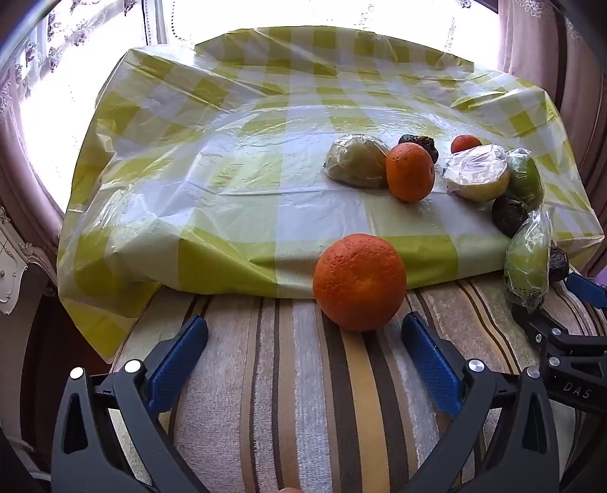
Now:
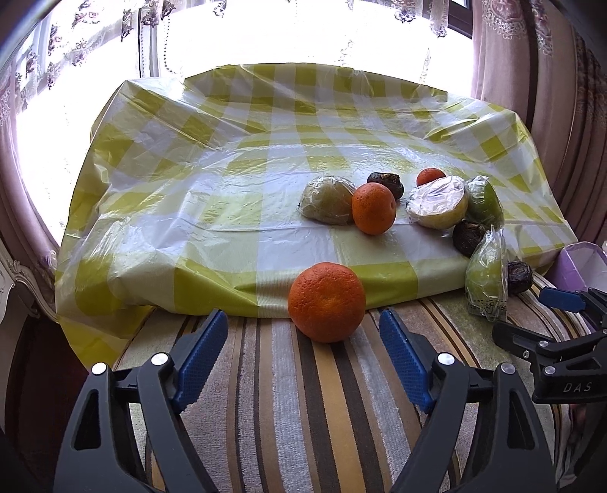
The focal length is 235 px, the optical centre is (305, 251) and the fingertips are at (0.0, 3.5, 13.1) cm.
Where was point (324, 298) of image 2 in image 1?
[358, 279]
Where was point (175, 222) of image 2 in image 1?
[181, 186]
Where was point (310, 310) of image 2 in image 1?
[341, 293]
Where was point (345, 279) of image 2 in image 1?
[384, 255]
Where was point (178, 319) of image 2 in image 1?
[187, 298]
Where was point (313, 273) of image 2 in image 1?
[345, 247]
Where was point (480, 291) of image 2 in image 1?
[524, 279]
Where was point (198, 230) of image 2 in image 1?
[208, 194]
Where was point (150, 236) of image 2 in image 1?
[152, 204]
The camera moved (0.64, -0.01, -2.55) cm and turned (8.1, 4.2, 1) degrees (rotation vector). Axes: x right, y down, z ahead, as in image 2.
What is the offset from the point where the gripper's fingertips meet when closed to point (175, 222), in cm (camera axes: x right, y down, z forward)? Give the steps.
Match in image 1: (181, 186)
Lens distortion: too large to triangulate
Depth ≈ 17.1 cm
Right of the camera ≈ -10.7 cm
Down from the camera ≈ -2.4 cm
Offset = (right, down, depth) - fingertips = (-10.7, -2.4, 17.1) - (0.0, 3.5, 13.1) = (-10.7, -5.9, 4.0) cm
Between the fingers? no
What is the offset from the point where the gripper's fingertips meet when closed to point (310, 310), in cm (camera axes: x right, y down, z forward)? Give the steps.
Match in image 1: (341, 293)
Lens distortion: small
Corrected for the turn = (341, 293) rotated by (-8.1, -4.2, -1) degrees = (326, 327)
Disparity in y = 327 - 310 = 17 px
Pixels from centre = 327 - 251 = 76 px
Depth = (focal length × move down - pixels from centre × move ahead) / disparity = (235 × (-0.01) - 76 × (-2.55)) / 17 = (-2.35 - (-193.8)) / 17 = 191.45 / 17 = 11.3 cm
Right of the camera = (x - centre x) × depth / focal length = (310 - 305) × 11.3 / 235 = 0.2 cm
Down from the camera = (y - centre y) × depth / focal length = (310 - 251) × 11.3 / 235 = 2.8 cm
Offset = (right, down, depth) - fingertips = (0.2, 2.8, 11.3) - (0.0, 3.5, 13.1) = (0.2, -0.7, -1.8) cm
Between the fingers? maybe
